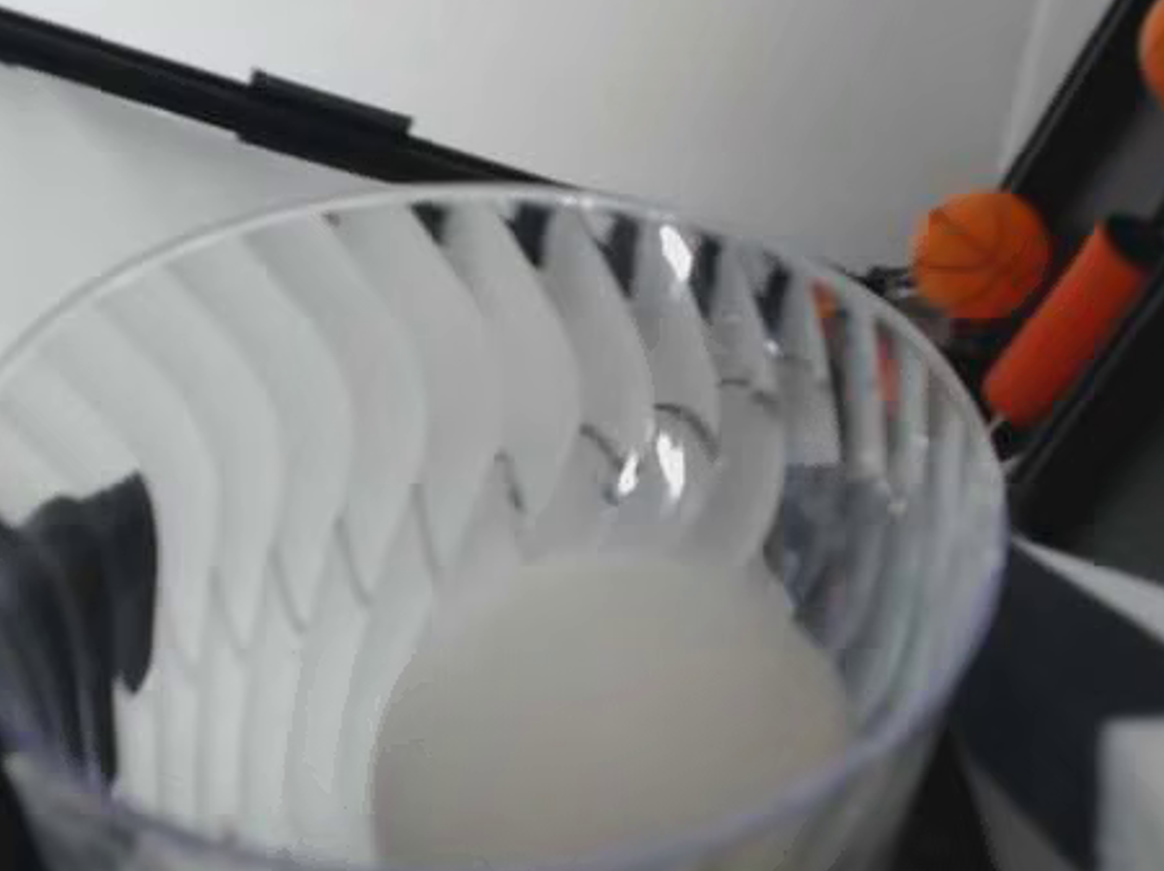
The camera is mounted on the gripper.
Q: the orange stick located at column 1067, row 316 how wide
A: 3.2 cm
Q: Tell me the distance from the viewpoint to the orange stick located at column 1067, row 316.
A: 73.1 cm
